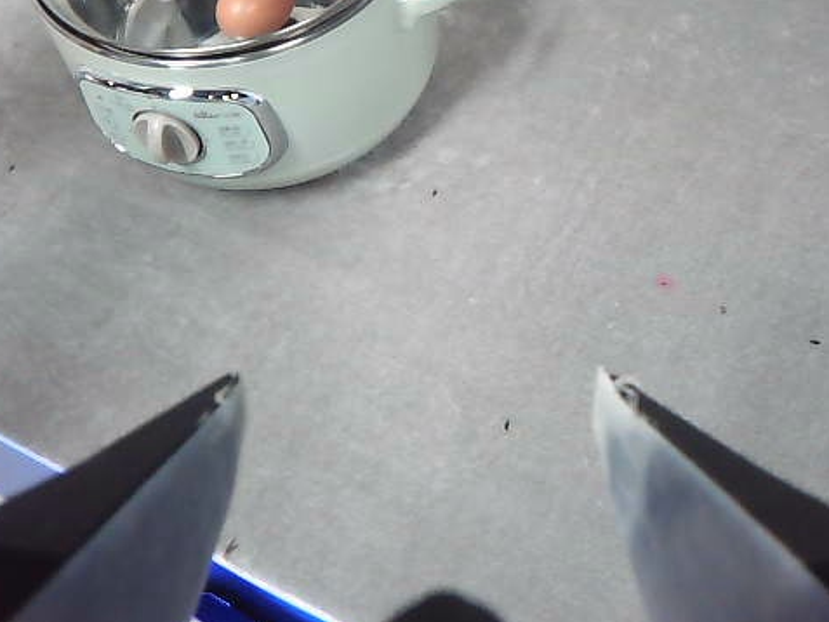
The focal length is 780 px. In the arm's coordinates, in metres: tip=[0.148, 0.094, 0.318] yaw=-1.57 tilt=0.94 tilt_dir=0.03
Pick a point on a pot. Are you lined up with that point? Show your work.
Pot: pixel (336, 108)
Going straight down, the gripper lands at: (453, 615)
Gap right in the picture ≈ -0.066 m
Gap up in the picture ≈ 0.263 m
Picture right, in the arm's axes = (cos(yaw), sin(yaw)) = (cos(-1.57), sin(-1.57)) = (0.001, -1.000)
Picture up, in the arm's axes = (-sin(yaw), cos(yaw)) = (1.000, 0.001)
Move = gap right · picture right + gap up · picture up = -0.066 · (0.001, -1.000) + 0.263 · (1.000, 0.001) = (0.263, 0.066) m
Goal = tip + move = (0.148, 0.094) + (0.263, 0.066) = (0.411, 0.160) m
Distance to move = √(0.263² + 0.066²) = 0.271 m
Lined up (within 0.02 m)? 0.271 ≥ 0.02, so no
